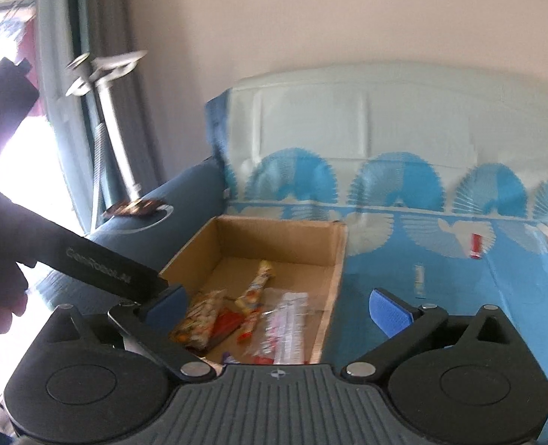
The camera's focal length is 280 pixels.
camera-to-spot at [129, 30] distance: 89.1 cm
farther from viewpoint the spot at [202, 320] vs the spot at [411, 392]: the spot at [202, 320]
sensor-to-spot at [333, 204] distance: 74.1 cm
viewer distance to the spot at [265, 5]: 74.5 cm
